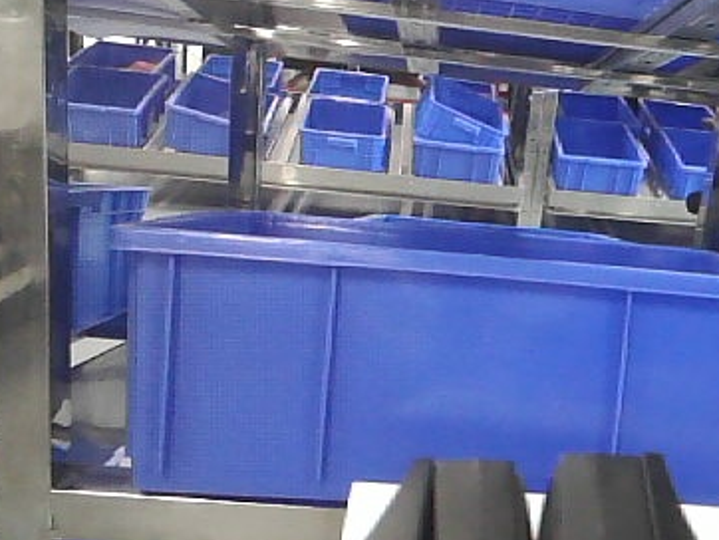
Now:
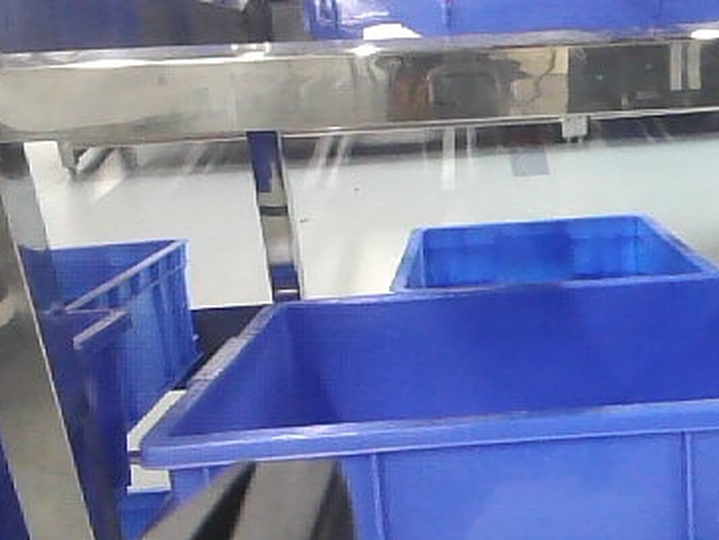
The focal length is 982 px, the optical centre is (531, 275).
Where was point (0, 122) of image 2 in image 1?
out of view
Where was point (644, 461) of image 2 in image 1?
[587, 319]
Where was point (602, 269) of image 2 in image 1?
hidden
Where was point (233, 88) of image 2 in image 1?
out of view
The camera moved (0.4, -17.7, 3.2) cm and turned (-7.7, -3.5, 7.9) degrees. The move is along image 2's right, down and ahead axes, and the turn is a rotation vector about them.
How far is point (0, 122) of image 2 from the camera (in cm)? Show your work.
Match in image 1: out of view, so can't triangulate
Depth: about 49.4 cm
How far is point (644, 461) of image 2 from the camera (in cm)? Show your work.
Match in image 1: (587, 319)
Lens distortion: small
Corrected for the turn = (587, 319) rotated by (7.7, 3.5, -7.9) degrees = (644, 175)
Shift in y = 175 - 461 = -286 px
Pixels from centre = 175 - 275 = -100 px
Depth = (focal length * move down - pixels from centre * move ahead) / shift = (982 * (-17.7) - (-100) * 3.2) / (-286) = (-17381.4 - (-320)) / (-286) = -17061.4 / (-286) = 59.7 cm
